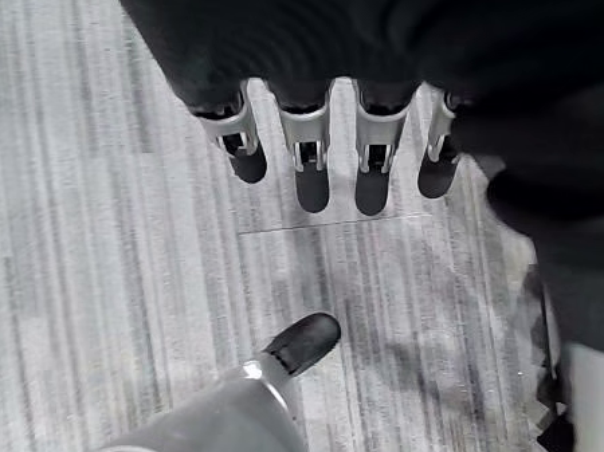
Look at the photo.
depth at the surface at (177, 360):
58.3 cm
the surface at (459, 59) range from camera:
6.4 cm
the surface at (309, 285) range from camera:
60.0 cm
the surface at (128, 286) or the surface at (261, 169) nearer camera:
the surface at (261, 169)
lens-to-surface at (54, 38) distance:
64.4 cm
the surface at (542, 376) z distance from camera:
58.7 cm
